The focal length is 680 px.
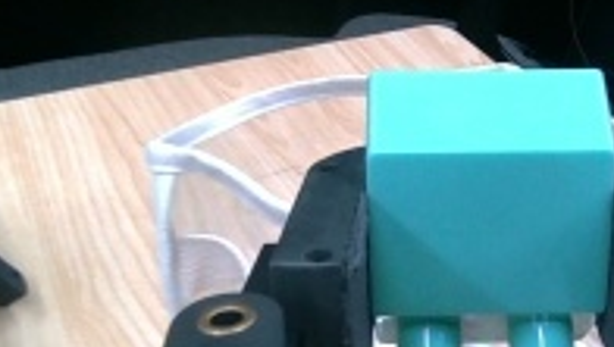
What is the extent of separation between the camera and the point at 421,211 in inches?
3.50

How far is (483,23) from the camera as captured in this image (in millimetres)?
1665

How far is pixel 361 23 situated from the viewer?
67.24 inches

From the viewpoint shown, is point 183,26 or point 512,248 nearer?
point 512,248

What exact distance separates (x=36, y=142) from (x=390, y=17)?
1.328m

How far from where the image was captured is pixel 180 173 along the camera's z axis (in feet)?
0.841

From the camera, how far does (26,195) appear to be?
471 millimetres

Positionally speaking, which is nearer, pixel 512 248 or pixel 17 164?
pixel 512 248

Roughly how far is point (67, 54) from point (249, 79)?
1.071m

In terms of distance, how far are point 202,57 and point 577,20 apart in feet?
3.022

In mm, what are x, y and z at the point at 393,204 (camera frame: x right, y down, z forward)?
(12, 4, 89)

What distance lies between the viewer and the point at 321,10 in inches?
65.13

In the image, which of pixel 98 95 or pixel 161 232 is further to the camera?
pixel 98 95

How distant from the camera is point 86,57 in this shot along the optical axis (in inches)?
61.71

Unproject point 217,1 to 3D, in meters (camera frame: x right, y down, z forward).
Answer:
(-0.192, -0.385, 1.561)

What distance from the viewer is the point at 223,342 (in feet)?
0.219

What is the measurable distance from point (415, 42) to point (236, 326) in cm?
61.8
